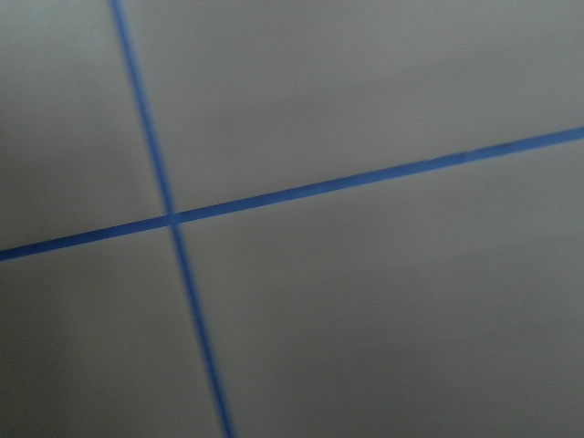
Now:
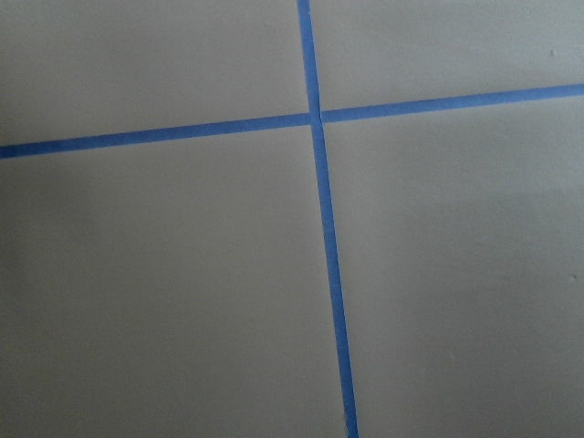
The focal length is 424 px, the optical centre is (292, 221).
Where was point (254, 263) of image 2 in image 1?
[137, 348]
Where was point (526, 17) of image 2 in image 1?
[359, 102]
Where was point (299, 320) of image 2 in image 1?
[181, 394]
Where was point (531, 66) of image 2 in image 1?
[368, 149]
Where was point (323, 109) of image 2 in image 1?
[178, 211]
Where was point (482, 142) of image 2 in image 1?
[326, 227]
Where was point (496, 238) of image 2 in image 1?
[350, 314]
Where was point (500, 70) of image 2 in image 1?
[337, 157]
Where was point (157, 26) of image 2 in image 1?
[32, 156]
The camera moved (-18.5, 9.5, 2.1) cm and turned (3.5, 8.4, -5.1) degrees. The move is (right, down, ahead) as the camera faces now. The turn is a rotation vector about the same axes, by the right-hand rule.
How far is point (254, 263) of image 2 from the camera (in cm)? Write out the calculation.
Same point in image 1: (137, 348)
Lens distortion: small
Without the rotation = (137, 348) rotated by (-3.5, -8.4, 5.1) degrees = (45, 368)
Parallax in x = 45 − 254 = -209 px
Pixels from centre = 45 − 292 = -247 px
Depth = (focal length × move right − pixels from centre × move ahead) / parallax = (424 × (-18.5) − (-247) × 2.1) / (-209) = (-7844 − (-518.7)) / (-209) = -7325.3 / (-209) = 35.0 cm
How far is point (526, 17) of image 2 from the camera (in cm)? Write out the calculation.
Same point in image 1: (359, 102)
Lens distortion: small
Without the rotation = (359, 102) rotated by (-3.5, -8.4, 5.1) degrees = (305, 134)
Parallax in x = 305 − 526 = -221 px
Pixels from centre = 305 − 292 = 13 px
Depth = (focal length × move right − pixels from centre × move ahead) / parallax = (424 × (-18.5) − 13 × 2.1) / (-221) = (-7844 − 27.3) / (-221) = -7871.3 / (-221) = 35.6 cm
